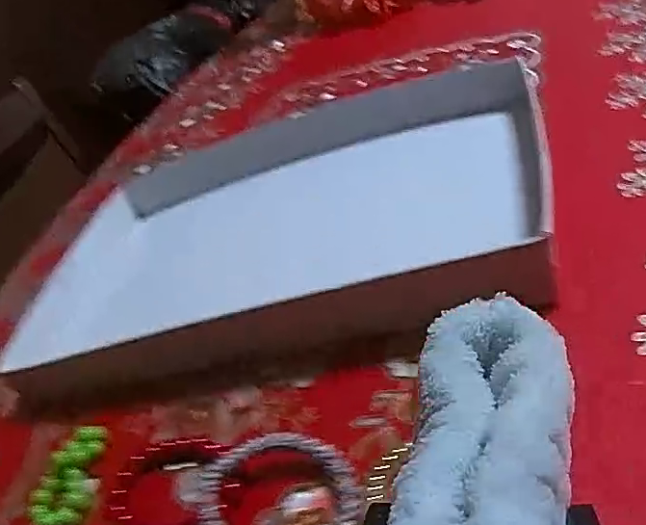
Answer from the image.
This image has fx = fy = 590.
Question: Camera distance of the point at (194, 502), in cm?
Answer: 22.7 centimeters

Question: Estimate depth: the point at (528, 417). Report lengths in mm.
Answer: 101 millimeters

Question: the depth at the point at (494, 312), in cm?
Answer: 12.3 centimeters

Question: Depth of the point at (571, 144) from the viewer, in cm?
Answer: 31.8 centimeters

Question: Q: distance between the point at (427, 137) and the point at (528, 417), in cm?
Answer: 30.9 centimeters

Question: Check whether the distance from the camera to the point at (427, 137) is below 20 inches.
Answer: yes

